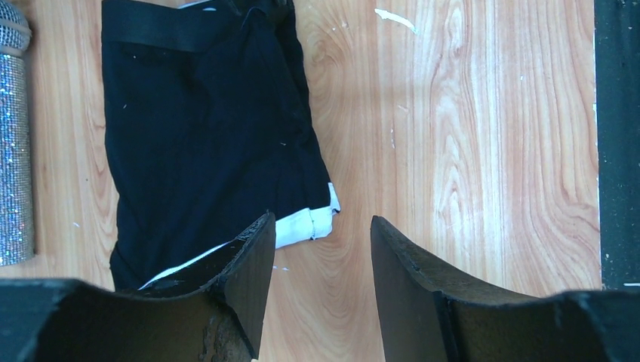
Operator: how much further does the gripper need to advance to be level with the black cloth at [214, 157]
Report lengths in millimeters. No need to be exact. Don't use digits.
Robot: eighty-three millimetres
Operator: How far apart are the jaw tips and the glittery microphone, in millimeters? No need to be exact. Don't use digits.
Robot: three hundred ten millimetres
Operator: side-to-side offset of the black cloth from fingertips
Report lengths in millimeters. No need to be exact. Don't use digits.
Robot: eighty millimetres to the left
